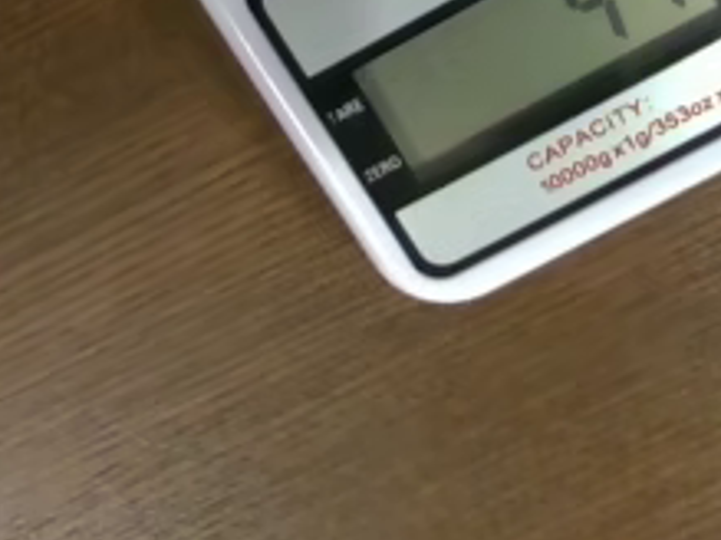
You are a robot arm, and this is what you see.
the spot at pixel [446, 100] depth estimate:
15.4 centimeters
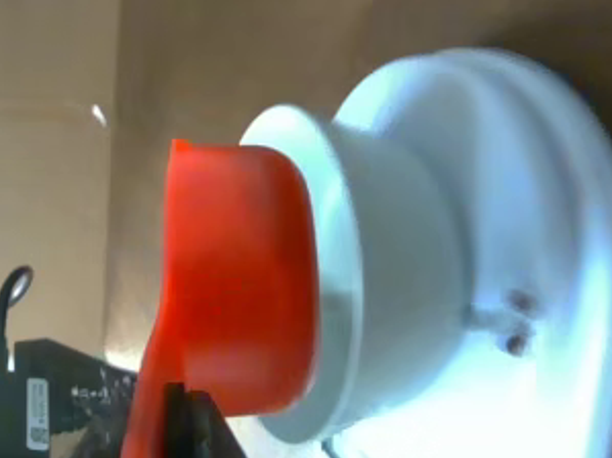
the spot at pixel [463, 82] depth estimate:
22.6 centimeters
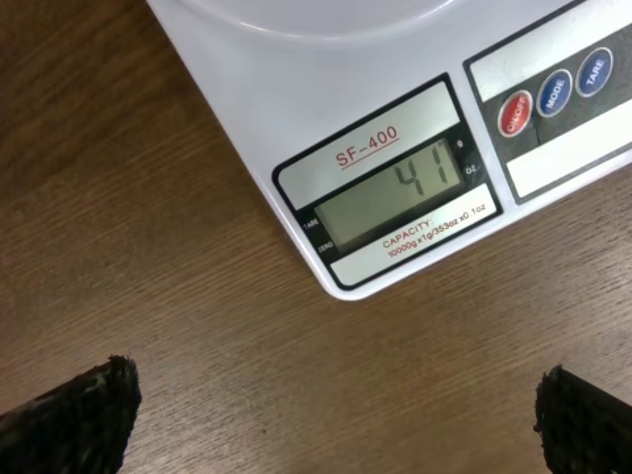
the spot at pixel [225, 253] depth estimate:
18.2 centimeters
